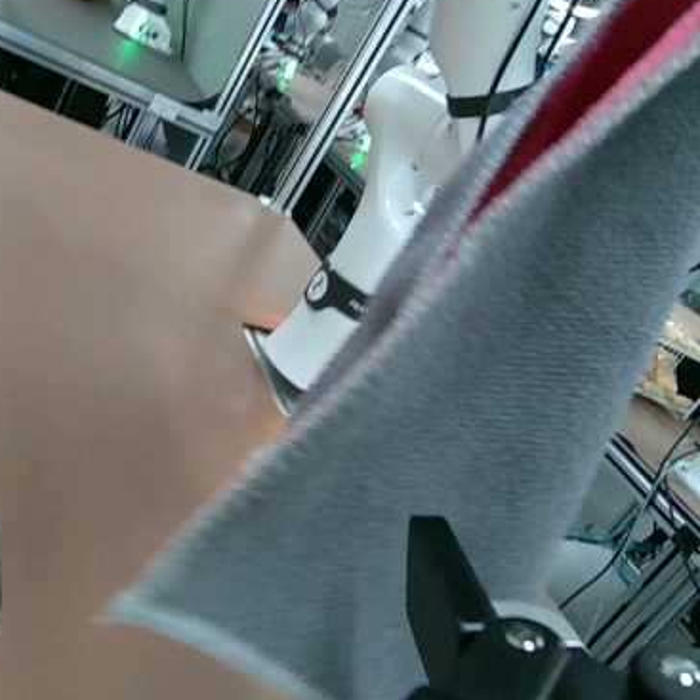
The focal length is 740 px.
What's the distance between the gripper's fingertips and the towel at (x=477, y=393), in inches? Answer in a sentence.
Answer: The distance separating the towel at (x=477, y=393) from the fingertips is 2.7 in.
